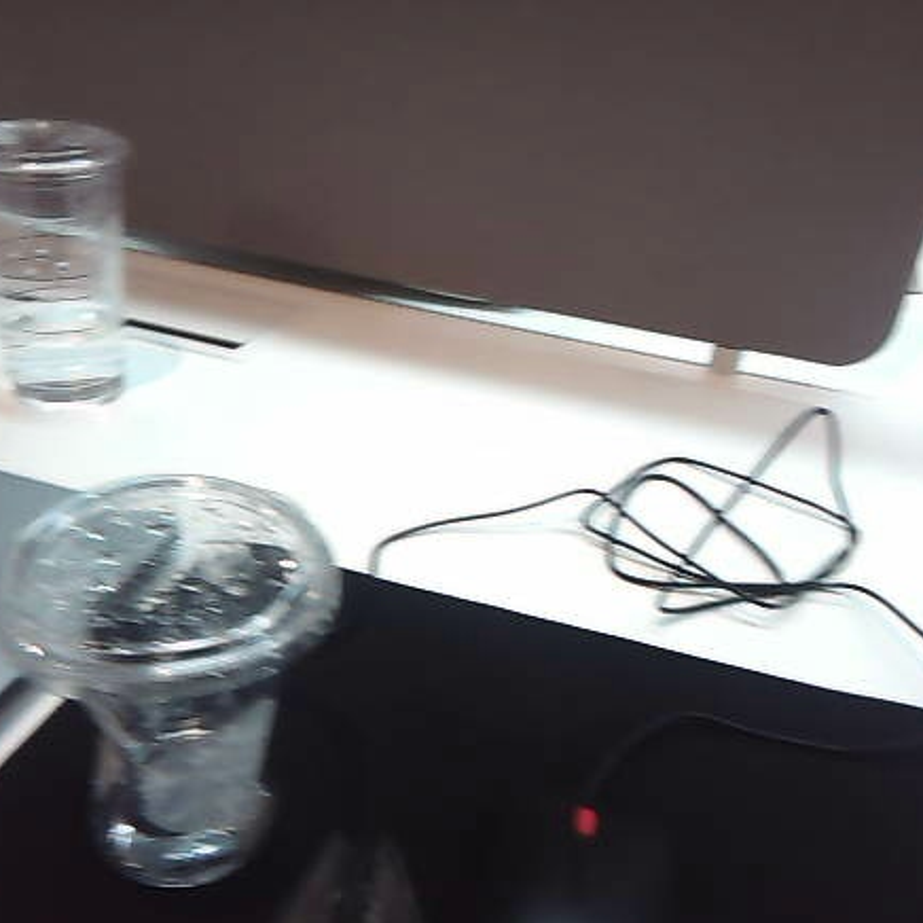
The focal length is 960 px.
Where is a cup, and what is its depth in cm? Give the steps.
Position in the image: (41, 181)
Opposite edges: (29, 401), (34, 121)
Apparent size = √((34 − 29)² + (401 − 121)²) = 280 px
Physical size ≈ 15.6 cm
Distance = focal length × physical size / apparent size = 960 × 15.6 / 280 = 53.5 cm
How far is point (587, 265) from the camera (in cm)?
68.0
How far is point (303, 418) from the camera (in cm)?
58.7
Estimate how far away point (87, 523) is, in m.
0.284
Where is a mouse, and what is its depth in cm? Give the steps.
Position in the image: (576, 883)
Opposite edges: (481, 908), (670, 908)
Apparent size = 670 − 481 = 189 px
Physical size ≈ 5.6 cm
Distance = focal length × physical size / apparent size = 960 × 5.6 / 189 = 28.4 cm
